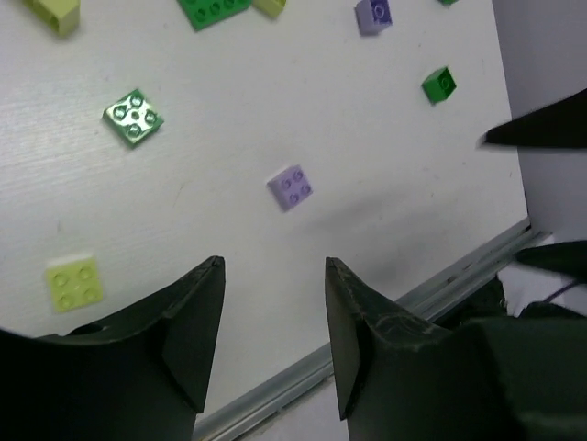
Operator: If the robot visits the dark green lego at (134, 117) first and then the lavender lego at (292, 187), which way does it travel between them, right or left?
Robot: right
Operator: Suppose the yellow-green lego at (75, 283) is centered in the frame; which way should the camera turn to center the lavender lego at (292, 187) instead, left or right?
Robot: right
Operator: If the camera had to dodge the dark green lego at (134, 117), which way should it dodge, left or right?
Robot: right
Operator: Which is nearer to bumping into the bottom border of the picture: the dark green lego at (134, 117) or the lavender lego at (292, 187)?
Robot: the lavender lego
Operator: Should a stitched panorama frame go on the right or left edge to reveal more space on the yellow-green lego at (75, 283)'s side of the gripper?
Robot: left
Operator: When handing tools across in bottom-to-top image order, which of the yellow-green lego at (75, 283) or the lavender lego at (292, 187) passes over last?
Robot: the lavender lego
